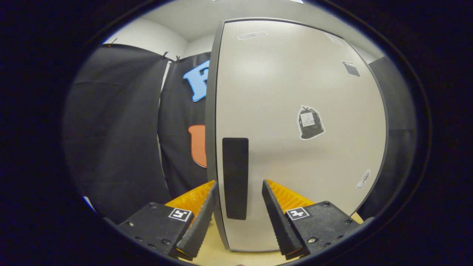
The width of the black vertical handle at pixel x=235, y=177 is 0.031 m.
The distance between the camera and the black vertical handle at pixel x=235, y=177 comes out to 0.141 m.
